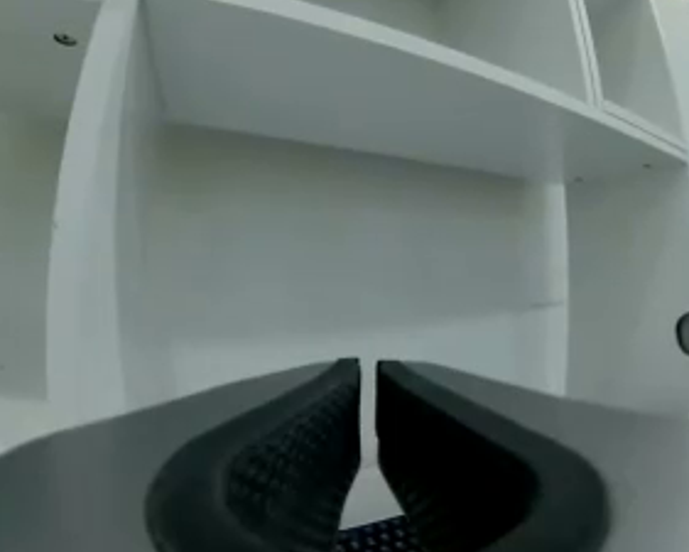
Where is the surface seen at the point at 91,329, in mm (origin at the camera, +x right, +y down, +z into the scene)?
(-128, 33, 176)

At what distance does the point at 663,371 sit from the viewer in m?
0.484

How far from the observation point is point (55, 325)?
0.483 feet

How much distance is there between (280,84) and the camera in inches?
10.63

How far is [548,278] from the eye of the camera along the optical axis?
0.670 metres

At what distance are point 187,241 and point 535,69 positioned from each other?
1.518 ft

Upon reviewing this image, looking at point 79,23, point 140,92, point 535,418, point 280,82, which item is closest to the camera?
point 535,418

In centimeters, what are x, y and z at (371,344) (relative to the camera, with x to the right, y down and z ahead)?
(3.8, 9.8, 53.9)

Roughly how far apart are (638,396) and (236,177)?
706mm

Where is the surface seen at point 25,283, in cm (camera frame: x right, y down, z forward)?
(-35.8, 2.8, 35.9)

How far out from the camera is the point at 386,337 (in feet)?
1.794

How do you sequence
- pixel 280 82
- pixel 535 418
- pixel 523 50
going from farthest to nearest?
pixel 523 50 > pixel 280 82 > pixel 535 418

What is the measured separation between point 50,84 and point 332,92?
0.787ft

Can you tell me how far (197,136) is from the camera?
0.422m

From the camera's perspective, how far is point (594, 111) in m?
0.299

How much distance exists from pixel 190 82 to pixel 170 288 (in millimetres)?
256

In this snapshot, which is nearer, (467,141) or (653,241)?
(467,141)

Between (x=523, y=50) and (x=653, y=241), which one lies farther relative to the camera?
(x=653, y=241)

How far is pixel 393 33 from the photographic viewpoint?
20.5 centimetres

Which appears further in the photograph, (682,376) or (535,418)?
(682,376)

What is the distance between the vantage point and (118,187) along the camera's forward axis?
20.4 centimetres

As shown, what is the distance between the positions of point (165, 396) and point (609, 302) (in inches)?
27.14

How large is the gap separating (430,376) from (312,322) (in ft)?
1.342
